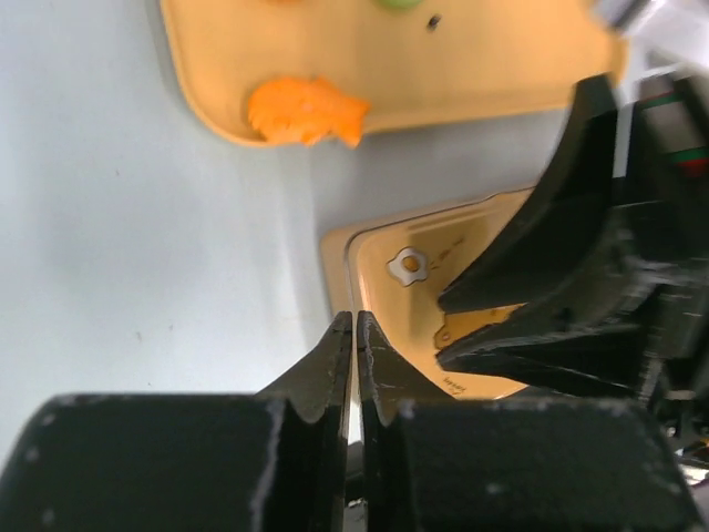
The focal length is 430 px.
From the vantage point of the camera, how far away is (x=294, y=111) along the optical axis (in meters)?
0.202

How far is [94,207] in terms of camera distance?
0.196 m

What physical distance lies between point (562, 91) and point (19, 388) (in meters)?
0.364

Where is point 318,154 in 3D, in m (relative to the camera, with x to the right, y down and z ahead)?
(-0.022, -0.063, 0.238)

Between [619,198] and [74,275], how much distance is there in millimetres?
226

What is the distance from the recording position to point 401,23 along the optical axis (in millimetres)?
244

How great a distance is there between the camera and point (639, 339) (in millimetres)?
137

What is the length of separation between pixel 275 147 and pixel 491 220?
4.74 inches

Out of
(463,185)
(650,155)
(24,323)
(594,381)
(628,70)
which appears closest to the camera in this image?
(650,155)

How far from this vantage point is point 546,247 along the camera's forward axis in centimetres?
17.4

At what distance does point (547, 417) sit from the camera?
0.108ft

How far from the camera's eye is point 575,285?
13.5 centimetres

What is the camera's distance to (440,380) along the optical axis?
23.4 cm

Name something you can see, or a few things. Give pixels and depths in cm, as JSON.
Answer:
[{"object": "tray", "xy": [478, 65], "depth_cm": 27.0}]

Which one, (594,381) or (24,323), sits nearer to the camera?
(594,381)

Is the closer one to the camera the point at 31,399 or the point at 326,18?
the point at 31,399

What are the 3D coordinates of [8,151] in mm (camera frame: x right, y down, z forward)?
(-147, -50, 180)

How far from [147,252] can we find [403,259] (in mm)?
124
